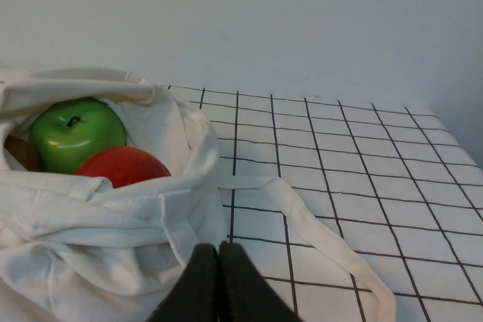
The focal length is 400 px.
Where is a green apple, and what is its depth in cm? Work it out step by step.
Position in the image: (78, 129)
Edge pixels: (38, 152), (113, 111)
Apparent size = √((113 − 38)² + (152 − 111)²) = 85 px
Real size ≈ 7.2 cm
Distance from the camera = focal length × real size / apparent size = 400 × 7.2 / 85 = 33.9 cm
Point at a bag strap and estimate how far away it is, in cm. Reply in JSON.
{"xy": [328, 243], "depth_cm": 34.3}
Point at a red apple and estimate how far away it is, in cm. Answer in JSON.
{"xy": [122, 163], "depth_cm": 28.9}
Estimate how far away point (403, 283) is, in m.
0.32
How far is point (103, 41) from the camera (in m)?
0.54
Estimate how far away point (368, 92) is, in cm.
57.0
